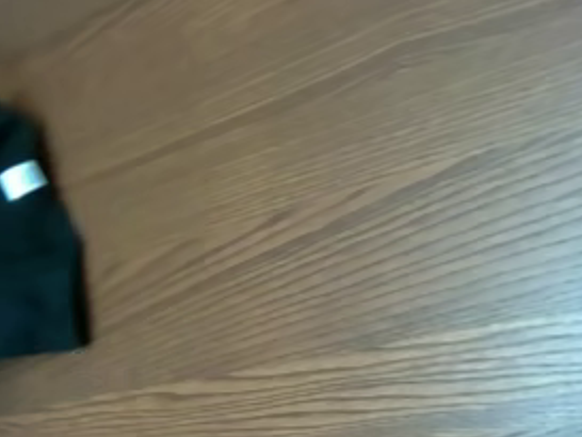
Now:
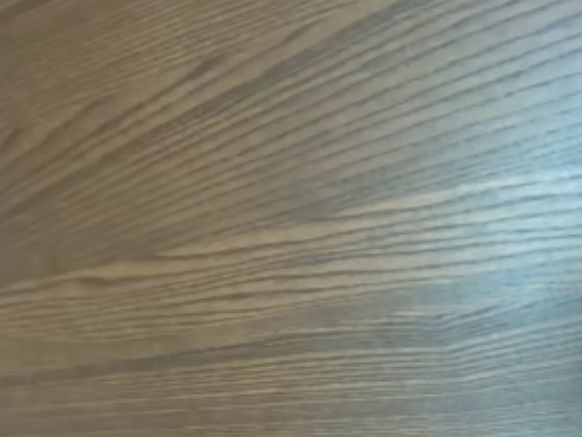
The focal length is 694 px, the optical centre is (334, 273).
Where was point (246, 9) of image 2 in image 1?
[315, 173]
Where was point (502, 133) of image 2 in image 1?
[527, 281]
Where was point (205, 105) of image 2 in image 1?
[276, 249]
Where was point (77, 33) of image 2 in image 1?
[174, 187]
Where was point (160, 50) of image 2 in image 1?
[242, 203]
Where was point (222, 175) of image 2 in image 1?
[287, 308]
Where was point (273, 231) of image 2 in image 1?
[329, 358]
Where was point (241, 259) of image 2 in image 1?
[300, 381]
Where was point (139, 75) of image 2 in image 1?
[223, 223]
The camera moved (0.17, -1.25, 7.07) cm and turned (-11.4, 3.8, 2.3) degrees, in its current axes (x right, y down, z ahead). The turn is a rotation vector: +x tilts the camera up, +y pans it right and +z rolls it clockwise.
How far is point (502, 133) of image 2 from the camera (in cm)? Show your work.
Match in image 1: (527, 281)
Lens distortion: small
With the camera's turn undone = (527, 281) rotated by (11.4, -3.8, -2.3) degrees = (479, 135)
Parallax in x = 479 - 502 = -23 px
Pixels from centre = 479 - 334 = 145 px
Depth = (focal length * move right - pixels from centre * move ahead) / parallax = (694 * 0.17 - 145 * 7.07) / (-23) = (117.98 - 1025.15) / (-23) = -907.17 / (-23) = 39.4 cm
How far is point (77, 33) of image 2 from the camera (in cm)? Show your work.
Match in image 1: (174, 187)
Lens distortion: small
With the camera's turn undone = (174, 187) rotated by (11.4, -3.8, -2.3) degrees = (110, 46)
Parallax in x = 110 - 77 = 33 px
Pixels from centre = 110 - 334 = -224 px
Depth = (focal length * move right - pixels from centre * move ahead) / parallax = (694 * 0.17 - (-224) * 7.07) / 33 = (117.98 - (-1583.68)) / 33 = 1701.66 / 33 = 51.6 cm
